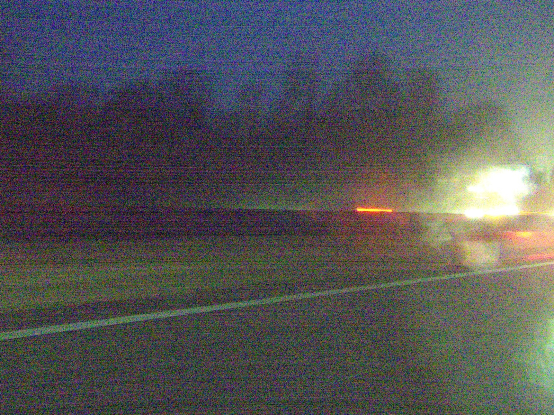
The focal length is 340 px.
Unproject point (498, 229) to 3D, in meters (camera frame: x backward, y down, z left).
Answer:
(-12.33, 0.75, -7.95)

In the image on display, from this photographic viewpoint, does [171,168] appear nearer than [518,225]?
No

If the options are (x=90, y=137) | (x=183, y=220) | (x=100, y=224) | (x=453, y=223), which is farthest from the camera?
(x=90, y=137)

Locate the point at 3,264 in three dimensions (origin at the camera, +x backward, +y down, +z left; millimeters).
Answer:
(-4912, 792, 3994)

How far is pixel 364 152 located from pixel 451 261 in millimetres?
50218

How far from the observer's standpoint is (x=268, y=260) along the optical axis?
7.17 metres

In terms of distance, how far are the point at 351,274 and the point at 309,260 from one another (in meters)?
1.15

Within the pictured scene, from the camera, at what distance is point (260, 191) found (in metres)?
40.6

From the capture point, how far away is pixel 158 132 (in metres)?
33.4

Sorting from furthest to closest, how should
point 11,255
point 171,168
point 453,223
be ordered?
point 171,168 → point 453,223 → point 11,255

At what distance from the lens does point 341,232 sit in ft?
27.5

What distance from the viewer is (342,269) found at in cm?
803

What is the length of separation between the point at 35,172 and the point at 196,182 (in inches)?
552

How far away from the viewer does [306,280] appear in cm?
737

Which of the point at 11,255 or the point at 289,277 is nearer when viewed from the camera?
the point at 11,255

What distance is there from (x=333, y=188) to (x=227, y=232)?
47341 millimetres

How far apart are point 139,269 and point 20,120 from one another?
2852 centimetres

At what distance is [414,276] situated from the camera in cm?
789

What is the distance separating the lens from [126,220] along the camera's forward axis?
7.03 m

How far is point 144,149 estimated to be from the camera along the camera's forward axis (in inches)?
1264

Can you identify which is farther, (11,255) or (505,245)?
(505,245)

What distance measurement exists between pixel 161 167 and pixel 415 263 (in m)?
29.1

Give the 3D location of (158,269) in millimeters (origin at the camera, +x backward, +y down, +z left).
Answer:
(-6017, 1062, 2108)
